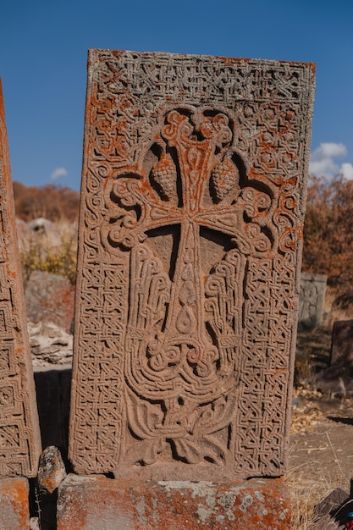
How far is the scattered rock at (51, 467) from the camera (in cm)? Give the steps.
Edge pixels: (51, 445), (51, 494)
True size ~ 24.5 cm
Size in pixels = 494 - 445 = 49 px
Focal length ~ 540 px
Distance = focal length * true size / size in pixels = 540 * 24.5 / 49 = 270.0 cm
